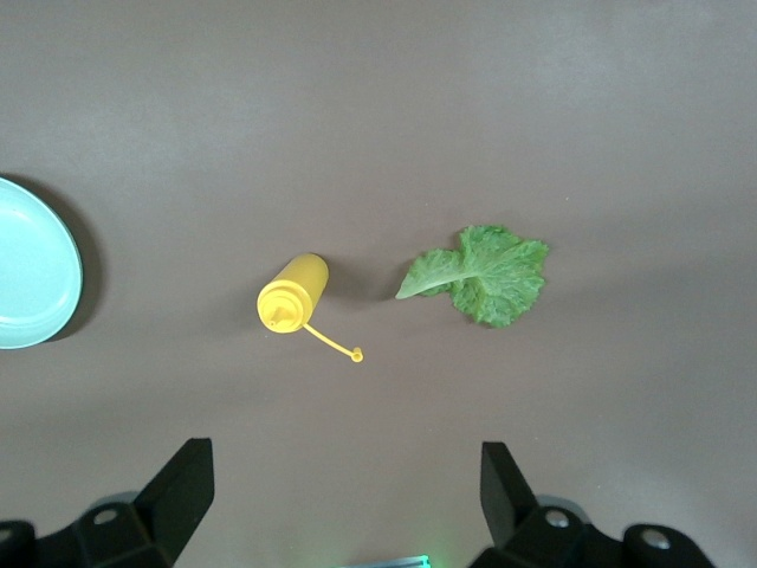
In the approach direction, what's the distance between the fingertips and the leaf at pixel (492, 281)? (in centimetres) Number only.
34.9
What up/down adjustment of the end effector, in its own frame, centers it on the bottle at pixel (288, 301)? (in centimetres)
2.2 up
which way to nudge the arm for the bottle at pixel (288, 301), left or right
left
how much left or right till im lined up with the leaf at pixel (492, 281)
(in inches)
5.4 right
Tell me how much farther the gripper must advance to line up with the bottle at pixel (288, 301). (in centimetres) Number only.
22.1
